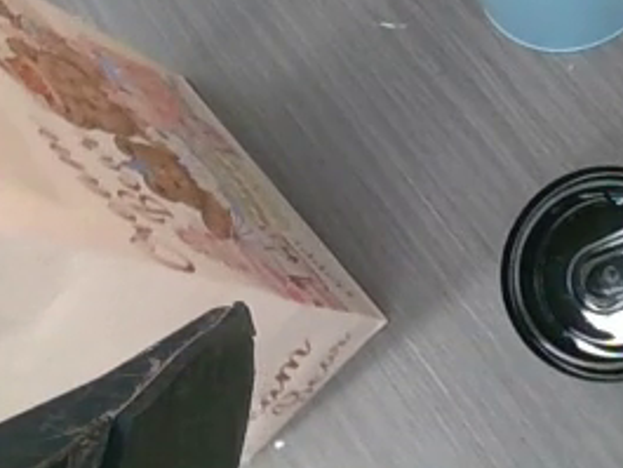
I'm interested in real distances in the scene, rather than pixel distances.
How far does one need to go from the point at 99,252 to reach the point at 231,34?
11.94 inches

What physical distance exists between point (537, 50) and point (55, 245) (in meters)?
0.29

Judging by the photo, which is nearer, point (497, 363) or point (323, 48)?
point (497, 363)

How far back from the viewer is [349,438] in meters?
0.49

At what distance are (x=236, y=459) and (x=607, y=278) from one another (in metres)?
0.28

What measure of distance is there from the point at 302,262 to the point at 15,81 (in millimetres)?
163

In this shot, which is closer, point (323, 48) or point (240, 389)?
point (240, 389)

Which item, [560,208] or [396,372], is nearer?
[560,208]

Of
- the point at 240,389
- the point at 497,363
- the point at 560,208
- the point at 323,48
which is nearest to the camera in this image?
the point at 240,389

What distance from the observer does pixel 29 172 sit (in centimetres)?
30.4

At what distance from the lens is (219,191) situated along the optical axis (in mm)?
453

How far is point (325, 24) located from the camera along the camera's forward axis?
546 mm

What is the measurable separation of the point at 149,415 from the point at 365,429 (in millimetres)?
390

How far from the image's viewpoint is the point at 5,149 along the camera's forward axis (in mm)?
302

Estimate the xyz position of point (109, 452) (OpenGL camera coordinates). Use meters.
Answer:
(-0.020, -0.022, -0.095)

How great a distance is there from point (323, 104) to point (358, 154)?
0.128 ft

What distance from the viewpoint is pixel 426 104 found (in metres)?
0.51

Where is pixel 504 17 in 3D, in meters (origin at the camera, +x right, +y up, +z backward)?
(0.099, 0.111, -0.464)

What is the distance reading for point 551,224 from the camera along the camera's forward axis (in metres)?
0.39

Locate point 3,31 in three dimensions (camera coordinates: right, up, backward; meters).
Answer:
(-0.122, 0.082, -0.393)

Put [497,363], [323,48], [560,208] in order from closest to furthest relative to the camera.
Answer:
[560,208] → [497,363] → [323,48]

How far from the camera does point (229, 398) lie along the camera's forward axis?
141 mm

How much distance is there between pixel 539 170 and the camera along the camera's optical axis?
0.47 metres
